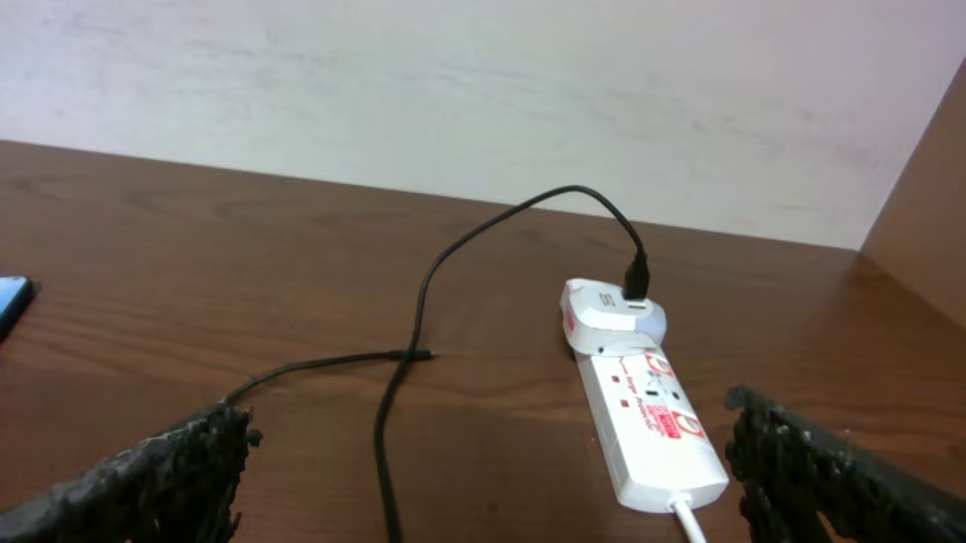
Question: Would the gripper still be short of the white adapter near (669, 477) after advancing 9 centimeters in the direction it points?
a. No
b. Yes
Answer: b

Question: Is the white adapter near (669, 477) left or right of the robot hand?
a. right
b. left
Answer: a

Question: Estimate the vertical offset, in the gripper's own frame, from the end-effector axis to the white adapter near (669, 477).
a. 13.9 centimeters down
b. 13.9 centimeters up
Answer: a

